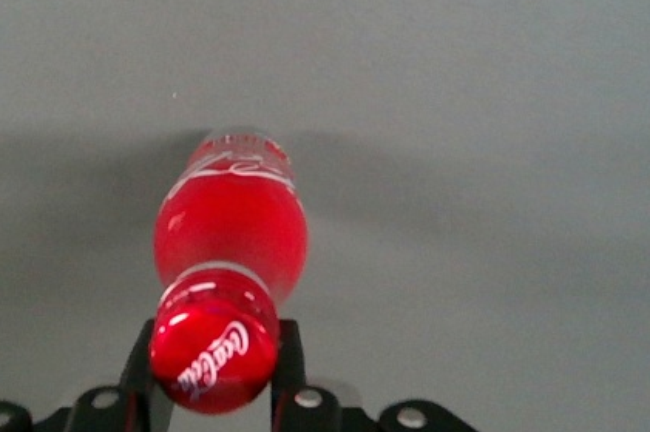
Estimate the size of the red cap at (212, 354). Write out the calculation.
Physical size: about 3.0 cm
Opposite edges: (201, 412), (230, 270)
Size in pixels = sqrt((230 - 201)^2 + (412 - 270)^2) = 145 px
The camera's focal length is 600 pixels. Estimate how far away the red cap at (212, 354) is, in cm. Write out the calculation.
Depth = focal length * physical size / size in pixels = 600 * 3.0 / 145 = 12.4 cm
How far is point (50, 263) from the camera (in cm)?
38.3
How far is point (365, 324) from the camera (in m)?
0.396
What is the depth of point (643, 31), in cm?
35.2
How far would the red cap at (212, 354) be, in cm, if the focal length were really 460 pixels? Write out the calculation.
Depth = focal length * physical size / size in pixels = 460 * 3.0 / 145 = 9.5 cm
